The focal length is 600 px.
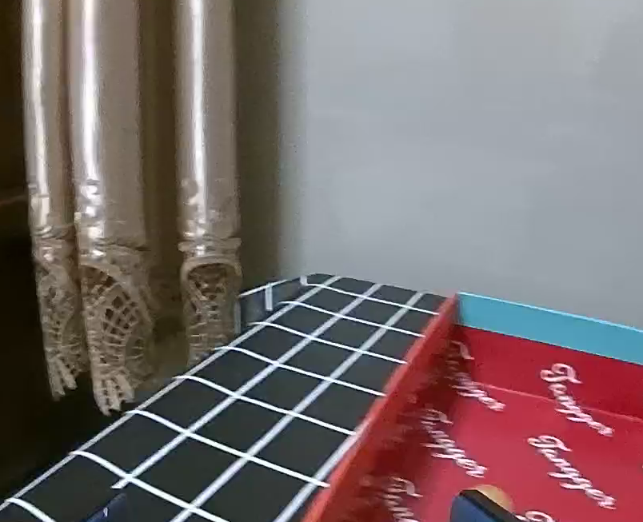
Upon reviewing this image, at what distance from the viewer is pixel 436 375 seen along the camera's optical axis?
33.0cm

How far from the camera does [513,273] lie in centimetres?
53.5

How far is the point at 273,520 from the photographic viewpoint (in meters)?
0.25

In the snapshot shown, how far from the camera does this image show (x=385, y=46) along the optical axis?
53.9 centimetres

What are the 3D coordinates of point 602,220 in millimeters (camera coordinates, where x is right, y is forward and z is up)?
(247, 487, 43)

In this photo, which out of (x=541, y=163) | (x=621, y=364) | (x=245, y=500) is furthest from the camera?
(x=541, y=163)

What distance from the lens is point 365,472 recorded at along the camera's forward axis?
21.5cm

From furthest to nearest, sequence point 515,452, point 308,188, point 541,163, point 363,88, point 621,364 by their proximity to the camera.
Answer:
point 308,188 > point 363,88 > point 541,163 > point 621,364 > point 515,452

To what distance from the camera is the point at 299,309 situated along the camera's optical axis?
0.47m

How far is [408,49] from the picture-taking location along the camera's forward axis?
531mm

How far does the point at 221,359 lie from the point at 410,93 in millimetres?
308

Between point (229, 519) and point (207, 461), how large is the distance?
0.04 m

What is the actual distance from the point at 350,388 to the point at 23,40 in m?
0.44

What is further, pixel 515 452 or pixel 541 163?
pixel 541 163

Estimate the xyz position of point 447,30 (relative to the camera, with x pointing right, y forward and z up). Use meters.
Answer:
(0.115, 0.509, 0.213)

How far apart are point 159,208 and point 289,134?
15.3cm

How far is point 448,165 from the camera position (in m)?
0.54

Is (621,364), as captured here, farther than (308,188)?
No

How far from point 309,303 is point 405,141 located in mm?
185

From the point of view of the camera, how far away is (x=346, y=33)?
0.55 metres

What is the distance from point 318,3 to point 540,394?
0.42 meters

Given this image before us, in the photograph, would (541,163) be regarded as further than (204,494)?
Yes

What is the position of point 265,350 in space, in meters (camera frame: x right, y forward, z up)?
(-0.038, 0.404, -0.061)
